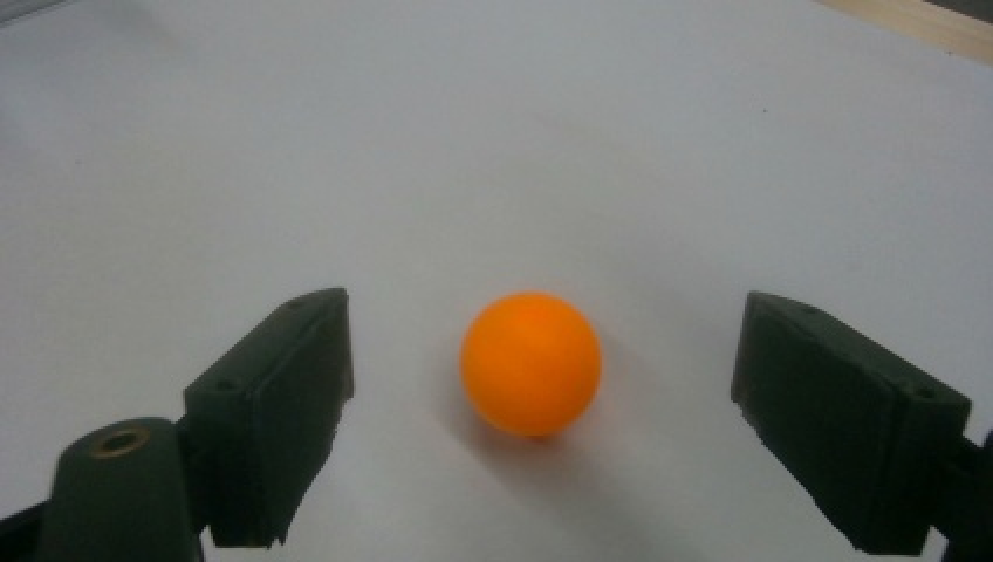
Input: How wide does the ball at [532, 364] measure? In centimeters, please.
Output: Roughly 3.9 centimeters.
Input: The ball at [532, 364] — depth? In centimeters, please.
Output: 13.5 centimeters, roughly.
